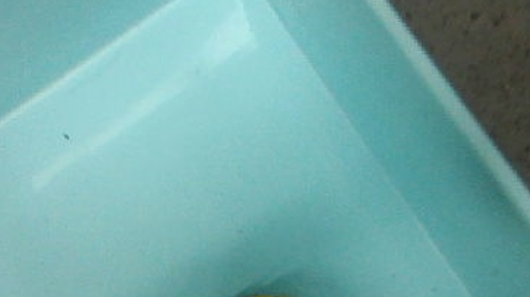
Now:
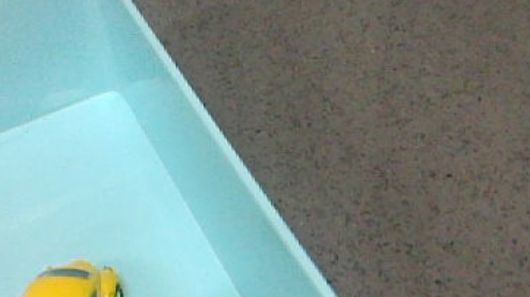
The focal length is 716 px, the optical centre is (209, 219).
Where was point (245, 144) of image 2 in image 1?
[455, 44]
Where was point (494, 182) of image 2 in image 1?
out of view
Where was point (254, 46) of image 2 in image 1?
out of view
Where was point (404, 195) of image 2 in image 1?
out of view
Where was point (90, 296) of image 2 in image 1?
out of view
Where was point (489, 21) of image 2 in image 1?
out of view
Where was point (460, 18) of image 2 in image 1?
out of view
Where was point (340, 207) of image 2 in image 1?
out of view
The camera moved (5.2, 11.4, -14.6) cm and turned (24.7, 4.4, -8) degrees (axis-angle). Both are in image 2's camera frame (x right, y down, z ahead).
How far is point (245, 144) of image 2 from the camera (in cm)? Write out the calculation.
In image 1: (455, 44)
Lens distortion: small
Corrected for the turn = (455, 44) rotated by (-24.7, -4.4, 8) degrees = (394, 389)
Shift in y = 389 - 144 = 245 px
Pixels from centre = 389 - 219 = 170 px
Depth = (focal length * move down - pixels from centre * move ahead) / shift = (716 * 11.4 - 170 * (-14.6)) / 245 = (8162.4 - (-2482)) / 245 = 10644.4 / 245 = 43.4 cm
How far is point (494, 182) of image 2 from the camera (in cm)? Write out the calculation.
In image 1: out of view, so can't triangulate
Depth: about 39.3 cm
